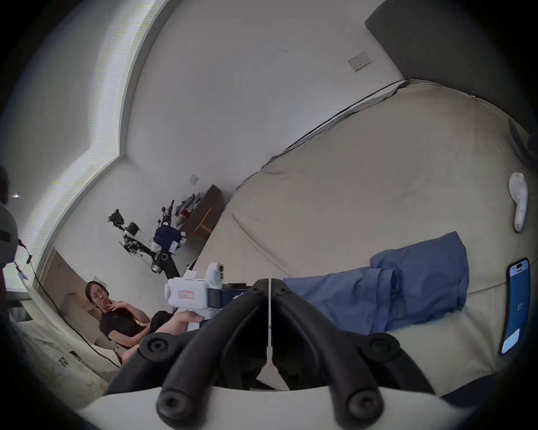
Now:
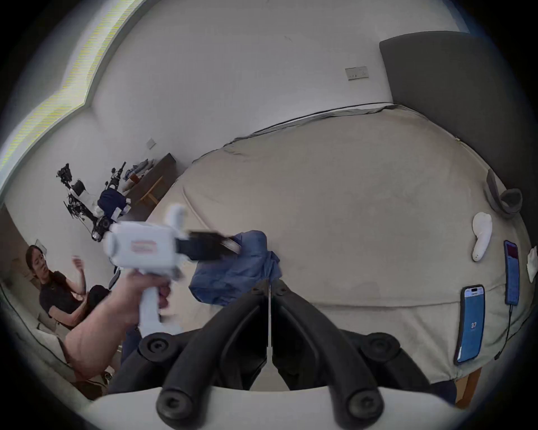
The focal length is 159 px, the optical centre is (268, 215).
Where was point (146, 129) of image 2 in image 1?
[186, 167]
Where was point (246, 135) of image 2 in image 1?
[280, 152]
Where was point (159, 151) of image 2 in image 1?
[203, 185]
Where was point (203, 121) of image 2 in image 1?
[236, 149]
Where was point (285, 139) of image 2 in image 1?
[315, 148]
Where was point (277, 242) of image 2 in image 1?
[325, 252]
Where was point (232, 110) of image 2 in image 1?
[259, 133]
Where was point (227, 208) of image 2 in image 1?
[274, 226]
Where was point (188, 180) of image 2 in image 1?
[235, 206]
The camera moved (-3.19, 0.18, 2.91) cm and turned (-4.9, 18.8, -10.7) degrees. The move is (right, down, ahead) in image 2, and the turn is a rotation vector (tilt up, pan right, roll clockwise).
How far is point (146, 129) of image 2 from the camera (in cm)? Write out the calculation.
Same point in image 1: (186, 167)
Lens distortion: too large to triangulate
Depth: about 132.4 cm
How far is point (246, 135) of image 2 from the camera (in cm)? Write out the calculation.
Same point in image 1: (280, 152)
Lens distortion: too large to triangulate
Depth: about 132.0 cm
